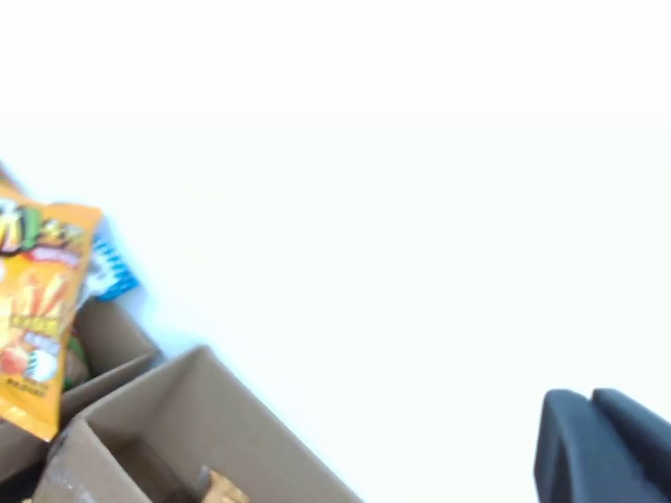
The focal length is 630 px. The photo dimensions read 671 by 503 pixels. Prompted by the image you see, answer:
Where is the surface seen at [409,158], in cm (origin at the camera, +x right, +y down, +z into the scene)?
(6.4, -9.0, 53.7)

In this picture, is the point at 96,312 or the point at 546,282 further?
the point at 96,312

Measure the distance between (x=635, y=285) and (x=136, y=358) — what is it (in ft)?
1.651

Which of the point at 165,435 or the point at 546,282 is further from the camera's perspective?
the point at 165,435

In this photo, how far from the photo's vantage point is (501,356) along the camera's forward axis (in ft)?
1.861

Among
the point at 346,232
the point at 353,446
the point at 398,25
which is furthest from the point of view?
the point at 353,446

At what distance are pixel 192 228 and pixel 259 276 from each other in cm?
8.7

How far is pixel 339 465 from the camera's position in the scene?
0.695m

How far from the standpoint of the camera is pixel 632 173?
46.5 cm

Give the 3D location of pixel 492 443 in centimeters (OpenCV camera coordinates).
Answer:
(14.9, 16.8, 60.2)

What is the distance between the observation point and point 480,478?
0.622 meters

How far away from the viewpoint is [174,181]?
25.56 inches

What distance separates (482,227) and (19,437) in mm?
457

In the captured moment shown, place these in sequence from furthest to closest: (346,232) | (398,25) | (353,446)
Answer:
(353,446) → (346,232) → (398,25)

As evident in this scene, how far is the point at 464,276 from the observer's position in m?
0.554

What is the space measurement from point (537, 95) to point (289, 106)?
0.691 feet

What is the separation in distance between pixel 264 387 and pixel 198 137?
0.913ft

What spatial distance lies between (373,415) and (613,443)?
574 mm

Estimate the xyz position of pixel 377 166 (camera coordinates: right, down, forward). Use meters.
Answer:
(0.039, -0.087, 0.552)

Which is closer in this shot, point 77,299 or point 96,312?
point 77,299

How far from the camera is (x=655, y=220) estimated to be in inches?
18.55

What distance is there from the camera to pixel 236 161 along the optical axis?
61.2 cm

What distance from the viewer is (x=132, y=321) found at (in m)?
0.734
